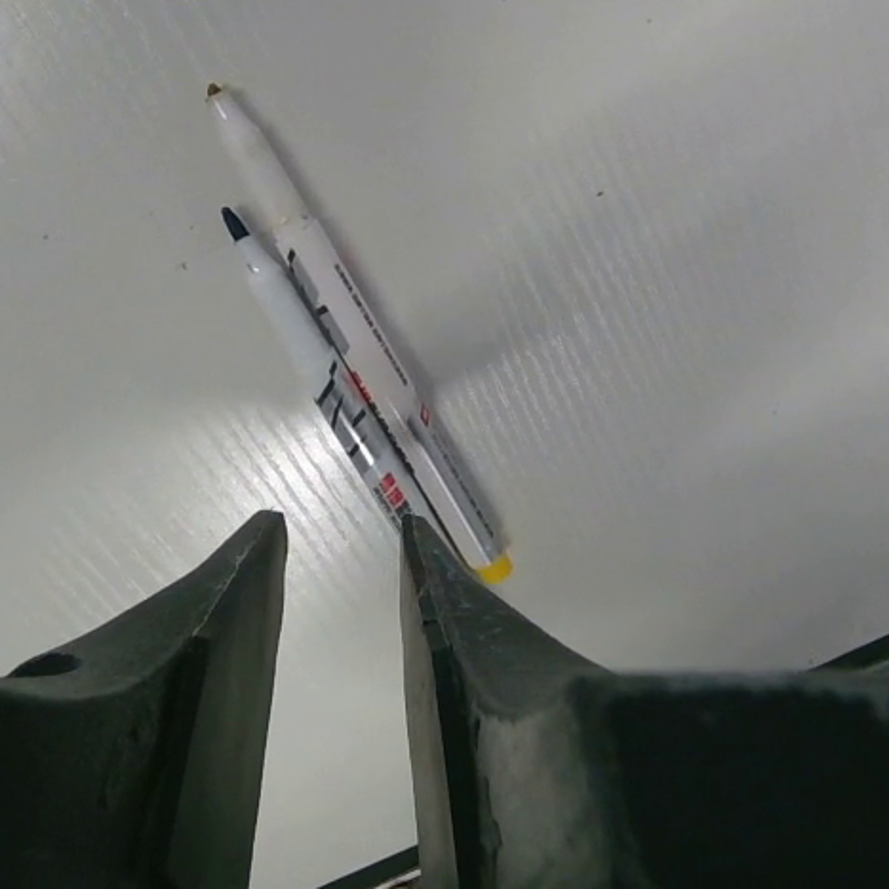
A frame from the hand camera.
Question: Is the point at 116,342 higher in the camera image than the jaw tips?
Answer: yes

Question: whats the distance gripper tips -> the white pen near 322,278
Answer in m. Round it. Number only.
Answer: 0.05

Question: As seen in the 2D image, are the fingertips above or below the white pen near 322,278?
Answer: below

